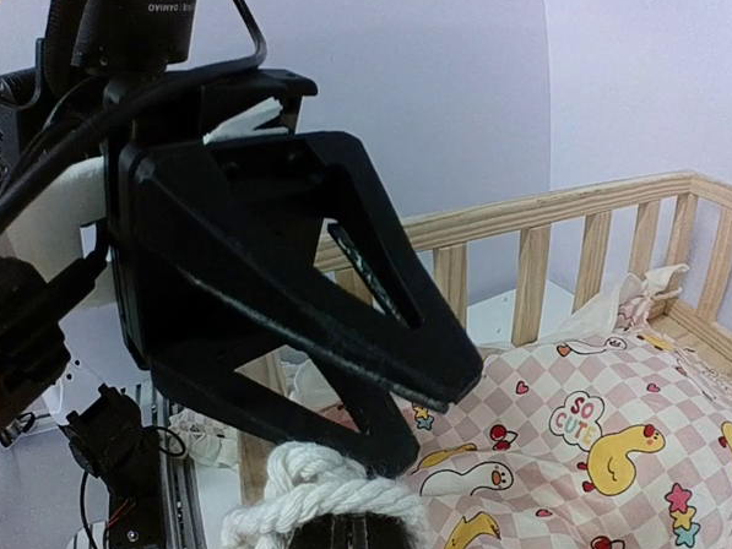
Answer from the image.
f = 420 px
Prompt: How far does the camera sit from the point at (652, 478)?
Response: About 16.7 cm

Prompt: From the camera's point of view, is the point at (613, 185) more than 20 cm away? Reply YES or NO.
Response: YES

Prompt: Depth of the point at (11, 367) from the viewer?
Response: About 7.1 cm

Prompt: Need the farther of the point at (339, 442) and the point at (135, 199) from the camera.
Response: The point at (339, 442)

Prompt: Looking at this photo, is the point at (459, 147) or the point at (254, 411) farther from where the picture was taken?
Response: The point at (459, 147)

